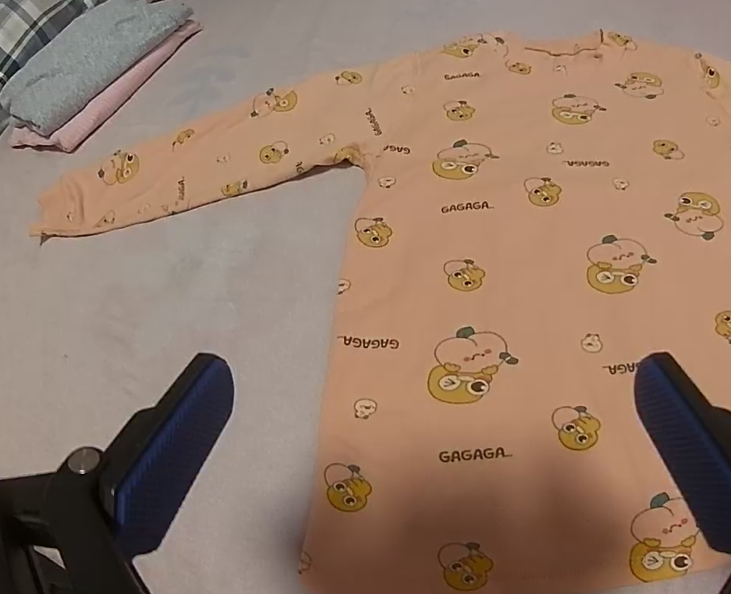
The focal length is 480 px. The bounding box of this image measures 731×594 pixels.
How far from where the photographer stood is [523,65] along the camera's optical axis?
375mm

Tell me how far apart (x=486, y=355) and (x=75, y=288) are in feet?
1.053

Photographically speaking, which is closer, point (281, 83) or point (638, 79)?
point (638, 79)

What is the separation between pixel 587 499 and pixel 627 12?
510 mm

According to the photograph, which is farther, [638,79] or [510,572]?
[638,79]

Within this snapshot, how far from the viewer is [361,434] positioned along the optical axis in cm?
24.1

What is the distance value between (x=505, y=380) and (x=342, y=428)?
87 millimetres

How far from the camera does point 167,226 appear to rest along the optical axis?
14.35 inches

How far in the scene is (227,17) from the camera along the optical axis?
55.9cm

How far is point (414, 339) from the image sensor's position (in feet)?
0.859

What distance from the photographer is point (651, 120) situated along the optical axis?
1.036ft

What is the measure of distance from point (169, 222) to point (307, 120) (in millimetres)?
144

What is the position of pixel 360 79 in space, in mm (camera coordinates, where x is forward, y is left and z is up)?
(409, 8, 195)

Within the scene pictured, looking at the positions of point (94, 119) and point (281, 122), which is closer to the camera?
point (281, 122)

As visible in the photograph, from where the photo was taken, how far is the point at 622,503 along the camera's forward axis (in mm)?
193

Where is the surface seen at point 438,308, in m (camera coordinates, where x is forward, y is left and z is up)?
(0.268, -0.041, -0.007)

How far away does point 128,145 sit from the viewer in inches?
17.26

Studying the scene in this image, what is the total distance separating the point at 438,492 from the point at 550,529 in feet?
0.183

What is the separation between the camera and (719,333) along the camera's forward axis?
21.9 cm

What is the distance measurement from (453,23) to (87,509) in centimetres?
52.5

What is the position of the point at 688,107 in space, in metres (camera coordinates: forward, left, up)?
(0.315, -0.266, 0.152)

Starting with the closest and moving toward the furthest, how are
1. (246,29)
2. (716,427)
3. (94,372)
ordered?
(716,427) → (94,372) → (246,29)

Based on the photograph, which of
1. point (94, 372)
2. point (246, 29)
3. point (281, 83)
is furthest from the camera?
point (246, 29)
